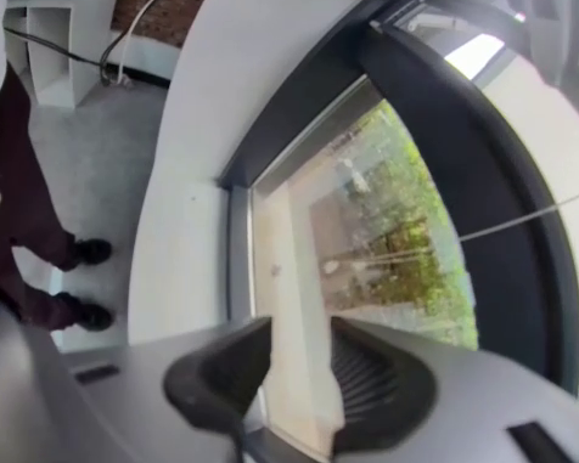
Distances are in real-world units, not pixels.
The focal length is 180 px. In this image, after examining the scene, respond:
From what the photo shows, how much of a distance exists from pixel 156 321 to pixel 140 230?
0.284 meters

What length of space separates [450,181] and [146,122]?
163.1cm

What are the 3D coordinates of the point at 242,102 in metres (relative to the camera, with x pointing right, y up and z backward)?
(-0.129, 0.348, -0.428)

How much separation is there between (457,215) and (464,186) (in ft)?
0.097

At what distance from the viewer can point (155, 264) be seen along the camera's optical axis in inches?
19.28

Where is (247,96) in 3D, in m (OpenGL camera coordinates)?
(-0.113, 0.356, -0.413)

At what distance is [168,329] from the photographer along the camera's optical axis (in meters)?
0.444

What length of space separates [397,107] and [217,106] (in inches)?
17.60

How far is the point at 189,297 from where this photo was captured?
0.514m

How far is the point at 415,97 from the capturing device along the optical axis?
0.173 metres

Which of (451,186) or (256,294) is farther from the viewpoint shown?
(256,294)

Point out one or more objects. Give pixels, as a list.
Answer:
- thin cord [535, 214]

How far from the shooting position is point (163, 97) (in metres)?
1.135

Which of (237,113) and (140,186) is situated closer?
(237,113)

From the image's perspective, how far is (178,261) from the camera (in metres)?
0.532

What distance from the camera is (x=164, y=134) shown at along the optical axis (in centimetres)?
47.0

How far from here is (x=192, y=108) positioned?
41.8cm

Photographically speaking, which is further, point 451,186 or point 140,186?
point 140,186
